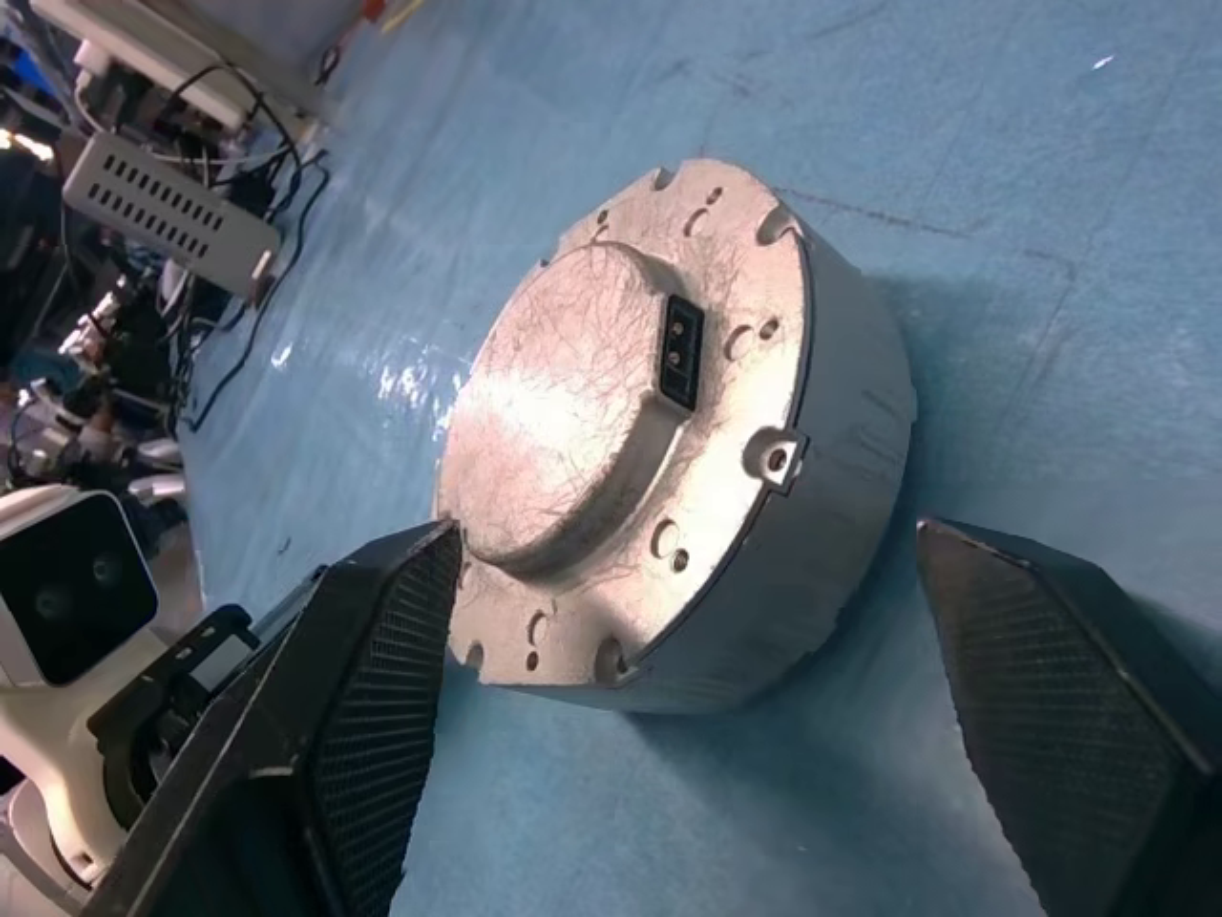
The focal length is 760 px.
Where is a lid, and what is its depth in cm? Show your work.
Pixel: (590, 402)
Opposite edges: (621, 708), (734, 167)
Apparent size = √((734 − 621)² + (708 − 167)²) = 553 px
True size ≈ 8.5 cm
Distance = focal length × true size / apparent size = 760 × 8.5 / 553 = 11.7 cm
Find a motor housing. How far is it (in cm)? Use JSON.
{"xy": [802, 554], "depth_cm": 10.3}
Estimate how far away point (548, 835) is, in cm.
15.3
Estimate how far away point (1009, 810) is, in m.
0.079
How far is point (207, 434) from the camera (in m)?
0.617
